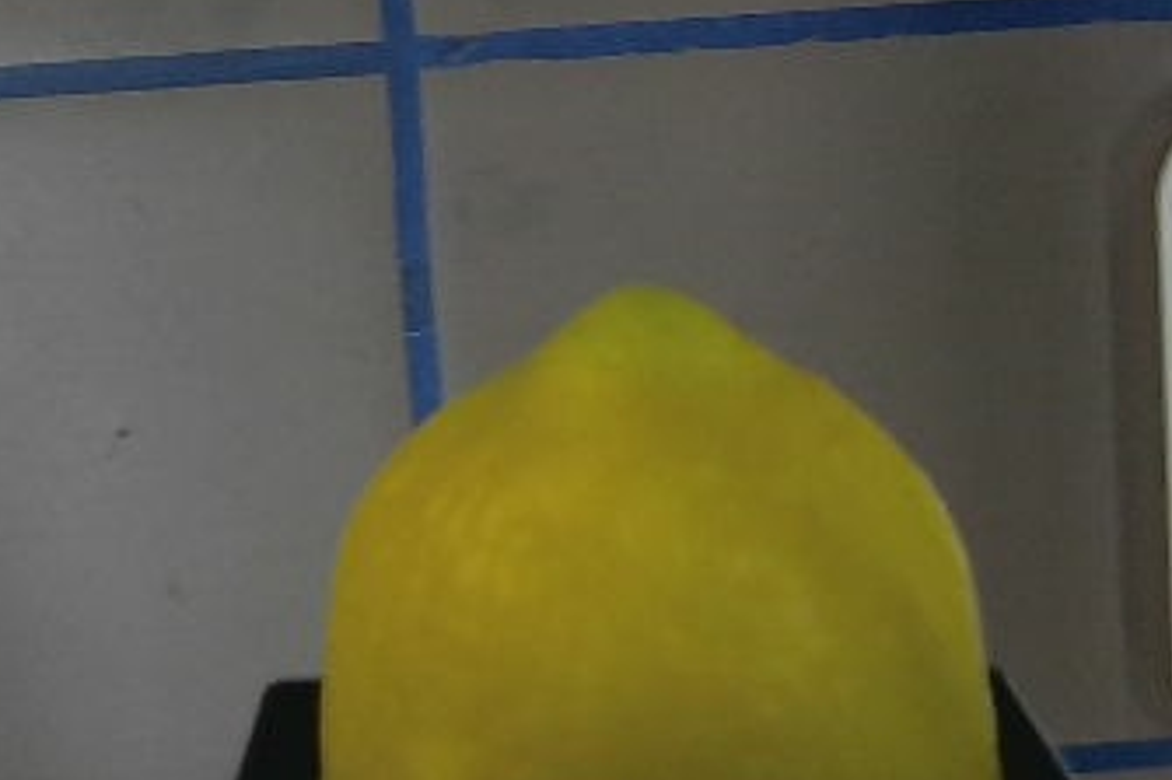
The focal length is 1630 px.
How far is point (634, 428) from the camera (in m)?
0.135
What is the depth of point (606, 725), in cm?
12.3
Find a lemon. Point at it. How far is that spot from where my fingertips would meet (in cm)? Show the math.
Where the fingertips would meet: at (630, 760), depth ≈ 16.0 cm
Lemon: at (662, 760), depth ≈ 12.2 cm
Ahead = object depth − fingertip depth = 12.2 − 16.0 = -3.8 cm
Right of the fingertips ≈ 0.0 cm
Down from the fingertips ≈ -1.4 cm
Distance = √(ahead² + right² + down²) = √((-3.8)² + 0.0² + (-1.4)²) = 4.0 cm
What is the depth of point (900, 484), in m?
0.143
